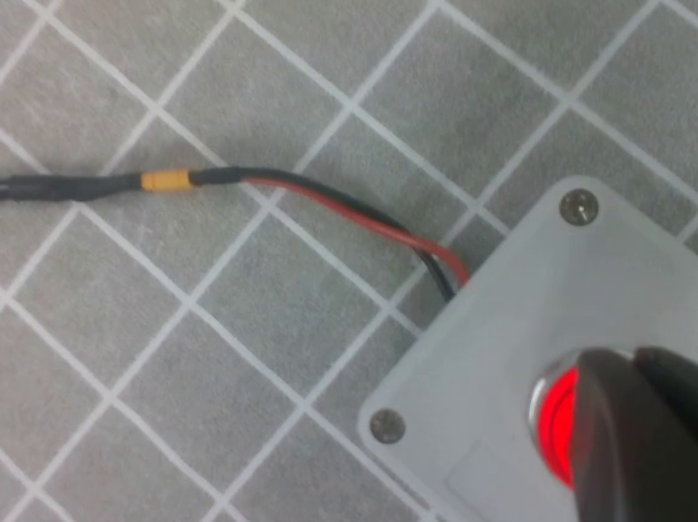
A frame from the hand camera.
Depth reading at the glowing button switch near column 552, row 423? approx. 14.6 cm
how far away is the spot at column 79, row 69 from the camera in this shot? approx. 25.0 cm
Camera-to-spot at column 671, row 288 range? approx. 15.0 cm
